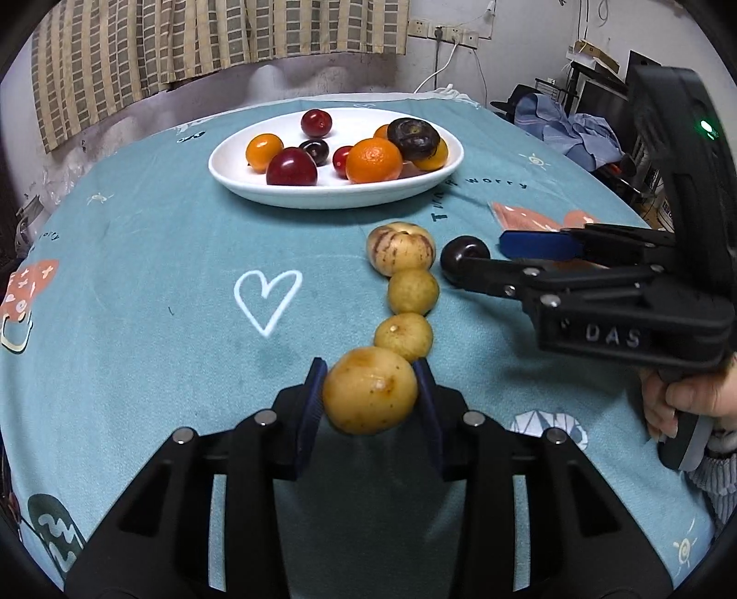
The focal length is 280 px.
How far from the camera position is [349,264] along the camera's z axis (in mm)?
176

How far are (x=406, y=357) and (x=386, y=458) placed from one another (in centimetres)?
4.5

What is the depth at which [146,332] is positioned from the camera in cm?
13.2

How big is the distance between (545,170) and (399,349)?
33.1cm

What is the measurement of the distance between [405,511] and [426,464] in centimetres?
2.2

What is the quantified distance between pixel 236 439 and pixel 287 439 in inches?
0.58

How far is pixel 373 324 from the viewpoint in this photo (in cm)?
14.8

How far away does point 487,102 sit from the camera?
103.8 cm

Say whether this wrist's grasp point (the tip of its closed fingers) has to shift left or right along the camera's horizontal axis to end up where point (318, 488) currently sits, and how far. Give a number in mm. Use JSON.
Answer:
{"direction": "left", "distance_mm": 20}

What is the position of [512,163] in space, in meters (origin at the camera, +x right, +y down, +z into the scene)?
(0.181, -0.163, 0.297)

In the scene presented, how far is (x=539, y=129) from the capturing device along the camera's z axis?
0.79 metres

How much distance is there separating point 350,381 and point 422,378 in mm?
27

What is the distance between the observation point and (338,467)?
10.0cm

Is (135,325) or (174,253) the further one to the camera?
(174,253)

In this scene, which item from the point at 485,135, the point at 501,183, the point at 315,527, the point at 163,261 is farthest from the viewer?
the point at 485,135

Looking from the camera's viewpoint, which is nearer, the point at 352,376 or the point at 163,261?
the point at 352,376

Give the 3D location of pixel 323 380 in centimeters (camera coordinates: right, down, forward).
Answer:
(-1.8, 3.4, 10.6)

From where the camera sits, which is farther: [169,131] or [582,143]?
[582,143]

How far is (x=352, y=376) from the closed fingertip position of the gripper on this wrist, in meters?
0.03

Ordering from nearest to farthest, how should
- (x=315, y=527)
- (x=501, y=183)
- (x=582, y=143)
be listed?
1. (x=315, y=527)
2. (x=501, y=183)
3. (x=582, y=143)

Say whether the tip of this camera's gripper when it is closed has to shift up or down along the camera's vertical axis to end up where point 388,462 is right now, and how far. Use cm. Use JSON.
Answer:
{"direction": "down", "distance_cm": 3.5}

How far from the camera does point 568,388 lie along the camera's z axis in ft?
0.39

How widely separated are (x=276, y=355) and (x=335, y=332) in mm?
32

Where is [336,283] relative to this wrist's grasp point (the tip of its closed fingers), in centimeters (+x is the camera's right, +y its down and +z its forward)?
(-1.8, -4.0, 3.5)

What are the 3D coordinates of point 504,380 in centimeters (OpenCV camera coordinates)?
(6.8, 4.4, 12.5)

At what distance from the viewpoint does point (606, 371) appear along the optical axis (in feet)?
0.41

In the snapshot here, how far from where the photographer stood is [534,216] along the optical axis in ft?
0.73
